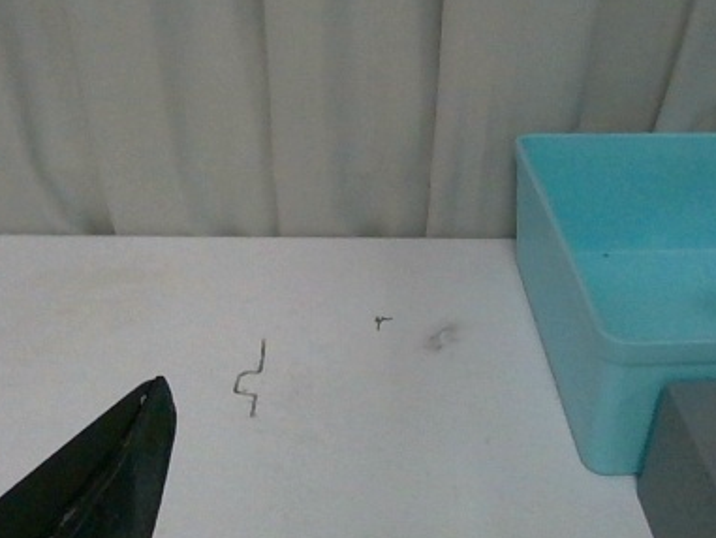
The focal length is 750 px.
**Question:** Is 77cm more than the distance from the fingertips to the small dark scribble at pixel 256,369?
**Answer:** yes

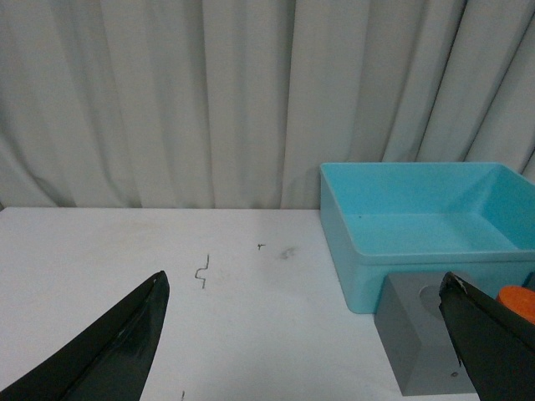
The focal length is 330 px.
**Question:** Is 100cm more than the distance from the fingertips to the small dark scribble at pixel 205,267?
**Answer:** yes

